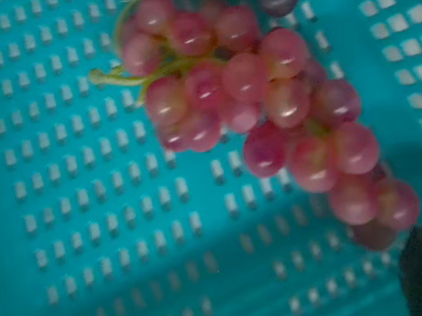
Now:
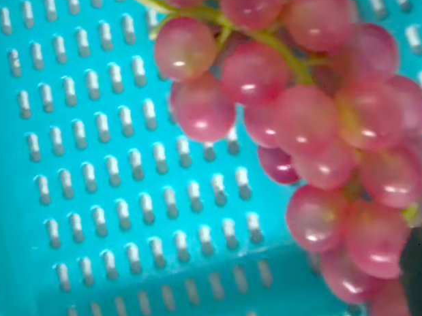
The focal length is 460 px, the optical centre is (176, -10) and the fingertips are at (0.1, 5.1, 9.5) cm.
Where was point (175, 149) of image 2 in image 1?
[128, 173]
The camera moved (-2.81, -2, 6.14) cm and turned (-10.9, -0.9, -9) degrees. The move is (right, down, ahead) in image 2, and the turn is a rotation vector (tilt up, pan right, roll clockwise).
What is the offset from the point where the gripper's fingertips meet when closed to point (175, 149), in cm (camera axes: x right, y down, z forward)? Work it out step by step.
Same point in image 1: (128, 173)
Lens distortion: small
Corrected for the turn = (128, 173) rotated by (10.9, 0.9, 9) degrees = (118, 69)
Disparity in y = 69 - 149 = -80 px
Pixels from centre = 69 - (-10) = 79 px
Depth = (focal length * move down - pixels from centre * move ahead) / disparity = (460 * (-2) - 79 * 6.14) / (-80) = (-920 - 485.06) / (-80) = -1405.06 / (-80) = 17.6 cm
Right of the camera ≈ 0.0 cm
Down from the camera ≈ 5.6 cm
From the fingertips = (right, down, depth) - fingertips = (0.0, 5.6, 17.6) - (0.1, 5.1, 9.5) = (-0.1, 0.5, 8.1) cm
Is that point where the fingertips would close? no
